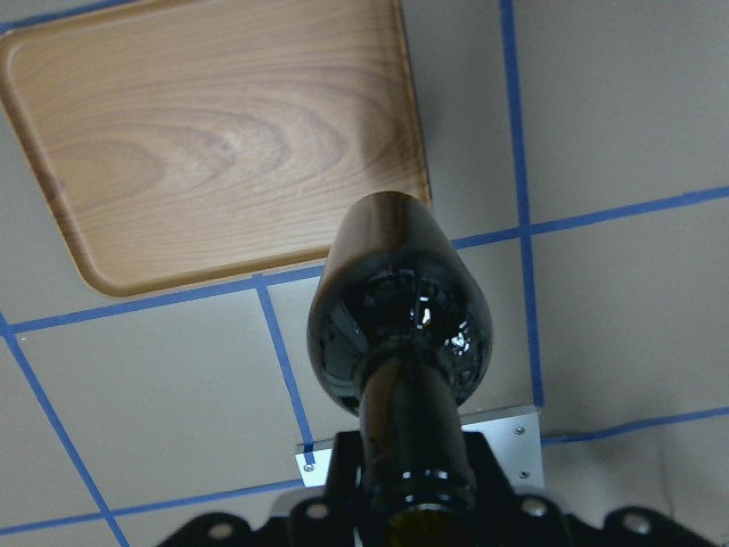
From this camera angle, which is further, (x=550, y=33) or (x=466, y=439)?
(x=550, y=33)

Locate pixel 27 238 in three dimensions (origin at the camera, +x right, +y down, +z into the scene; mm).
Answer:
(-294, -29, 452)

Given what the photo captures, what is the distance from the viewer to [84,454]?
21.60 inches

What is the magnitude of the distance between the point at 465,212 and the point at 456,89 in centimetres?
10.2

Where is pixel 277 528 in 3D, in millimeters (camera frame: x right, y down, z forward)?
(-20, 55, 114)

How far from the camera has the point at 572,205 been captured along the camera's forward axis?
458 mm

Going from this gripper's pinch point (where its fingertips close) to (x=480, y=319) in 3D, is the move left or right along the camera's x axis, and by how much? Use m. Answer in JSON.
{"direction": "right", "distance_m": 0.030}

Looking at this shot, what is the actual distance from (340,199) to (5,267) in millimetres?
301

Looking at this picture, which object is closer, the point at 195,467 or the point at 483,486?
the point at 483,486

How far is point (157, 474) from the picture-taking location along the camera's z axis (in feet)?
1.85

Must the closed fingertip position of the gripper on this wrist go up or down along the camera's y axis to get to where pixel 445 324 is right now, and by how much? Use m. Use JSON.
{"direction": "up", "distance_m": 0.040}

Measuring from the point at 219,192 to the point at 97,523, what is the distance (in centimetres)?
42.2

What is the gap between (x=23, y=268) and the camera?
0.46m

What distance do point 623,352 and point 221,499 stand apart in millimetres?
452

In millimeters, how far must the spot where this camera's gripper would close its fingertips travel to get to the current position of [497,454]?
429

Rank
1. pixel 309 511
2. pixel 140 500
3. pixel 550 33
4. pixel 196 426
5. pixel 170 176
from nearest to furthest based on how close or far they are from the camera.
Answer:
pixel 309 511 → pixel 550 33 → pixel 170 176 → pixel 196 426 → pixel 140 500

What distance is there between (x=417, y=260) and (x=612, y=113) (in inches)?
12.38

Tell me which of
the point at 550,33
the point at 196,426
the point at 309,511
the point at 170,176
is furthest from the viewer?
the point at 196,426

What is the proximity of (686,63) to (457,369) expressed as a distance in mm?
369

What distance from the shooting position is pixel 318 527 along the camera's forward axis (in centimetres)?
10.8

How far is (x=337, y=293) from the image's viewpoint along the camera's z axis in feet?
0.65

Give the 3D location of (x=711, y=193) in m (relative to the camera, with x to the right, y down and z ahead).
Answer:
(0.297, -0.069, 0.457)

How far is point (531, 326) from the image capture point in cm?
50.4

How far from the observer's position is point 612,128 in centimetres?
43.2

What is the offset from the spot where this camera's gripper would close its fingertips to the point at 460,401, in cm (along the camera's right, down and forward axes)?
(2.3, -1.0, 3.9)

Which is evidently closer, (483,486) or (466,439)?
(483,486)

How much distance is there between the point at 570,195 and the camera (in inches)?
17.86
